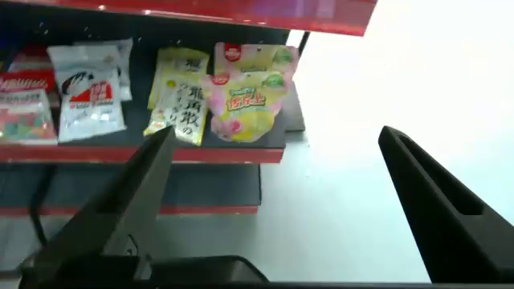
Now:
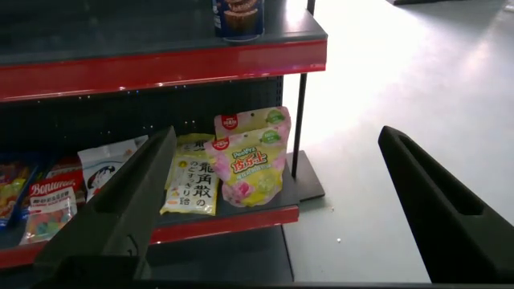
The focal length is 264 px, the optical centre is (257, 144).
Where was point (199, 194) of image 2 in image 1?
[186, 121]
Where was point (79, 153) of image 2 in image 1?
[50, 50]
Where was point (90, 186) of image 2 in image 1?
[65, 92]
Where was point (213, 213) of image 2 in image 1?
[198, 143]
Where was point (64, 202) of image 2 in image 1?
[36, 106]
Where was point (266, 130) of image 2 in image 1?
[271, 73]
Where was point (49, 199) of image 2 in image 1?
[17, 98]
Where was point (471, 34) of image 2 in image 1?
out of view
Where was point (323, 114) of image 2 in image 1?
[323, 45]
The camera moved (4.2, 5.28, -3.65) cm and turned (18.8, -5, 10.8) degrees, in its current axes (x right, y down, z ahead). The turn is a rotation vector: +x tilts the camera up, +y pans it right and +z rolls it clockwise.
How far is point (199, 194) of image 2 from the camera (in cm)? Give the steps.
Same point in image 1: (186, 121)
Lens distortion: small
Without the rotation = (186, 121) rotated by (-18.8, 5, -10.8) degrees = (214, 220)
Disparity in y = 220 - 194 = 26 px
Pixels from centre = 220 - 144 = 76 px
Depth = (focal length * move down - pixels from centre * move ahead) / disparity = (264 * 5.28 - 76 * (-3.65)) / 26 = (1393.92 - (-277.4)) / 26 = 1671.32 / 26 = 64.3 cm
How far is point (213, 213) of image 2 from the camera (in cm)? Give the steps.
Same point in image 1: (198, 143)
Lens distortion: small
Without the rotation = (198, 143) rotated by (-18.8, 5, -10.8) degrees = (228, 241)
Disparity in y = 241 - 213 = 28 px
Pixels from centre = 241 - 144 = 97 px
Depth = (focal length * move down - pixels from centre * move ahead) / disparity = (264 * 5.28 - 97 * (-3.65)) / 28 = (1393.92 - (-354.05)) / 28 = 1747.97 / 28 = 62.4 cm
